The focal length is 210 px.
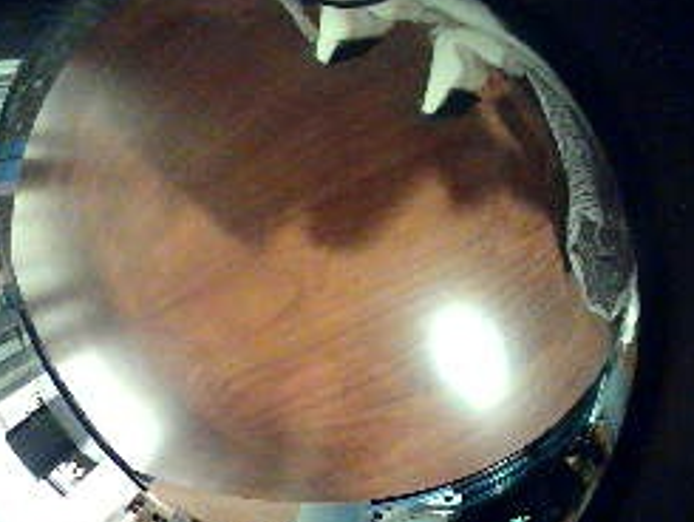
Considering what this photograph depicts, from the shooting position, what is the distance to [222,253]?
0.089 meters

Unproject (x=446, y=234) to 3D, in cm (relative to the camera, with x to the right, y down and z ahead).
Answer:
(4.1, -1.2, 9.0)

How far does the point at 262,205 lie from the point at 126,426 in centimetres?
33.5

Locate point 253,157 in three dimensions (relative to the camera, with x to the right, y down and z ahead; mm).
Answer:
(-36, -47, 84)

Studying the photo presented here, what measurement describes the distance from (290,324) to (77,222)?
196 mm

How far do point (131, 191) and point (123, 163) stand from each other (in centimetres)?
2.3

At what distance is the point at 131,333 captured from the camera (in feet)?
0.308

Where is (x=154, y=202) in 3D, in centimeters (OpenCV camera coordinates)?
(-9.9, -3.9, 8.4)

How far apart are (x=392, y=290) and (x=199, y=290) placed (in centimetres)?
9.4

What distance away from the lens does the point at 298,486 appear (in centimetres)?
11.5

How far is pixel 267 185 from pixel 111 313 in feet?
0.521

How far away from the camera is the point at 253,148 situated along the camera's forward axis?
3.29 inches

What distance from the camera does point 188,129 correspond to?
0.080 metres

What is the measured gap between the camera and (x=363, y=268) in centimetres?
9.1

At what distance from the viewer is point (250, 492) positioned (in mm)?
120

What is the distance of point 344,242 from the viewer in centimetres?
9.0

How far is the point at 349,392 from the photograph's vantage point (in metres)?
0.100

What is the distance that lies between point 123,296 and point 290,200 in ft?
0.444
